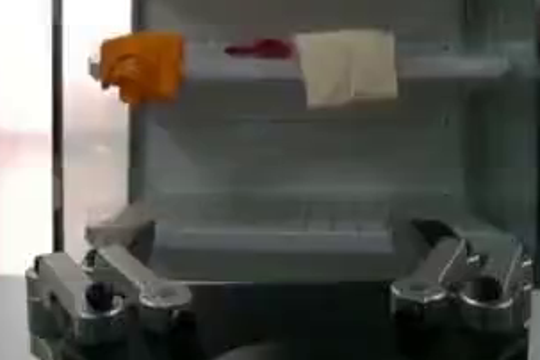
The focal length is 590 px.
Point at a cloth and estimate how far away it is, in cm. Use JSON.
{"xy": [346, 56], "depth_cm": 122.3}
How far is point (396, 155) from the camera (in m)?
1.564
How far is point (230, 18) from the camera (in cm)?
165.4
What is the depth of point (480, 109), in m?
1.445
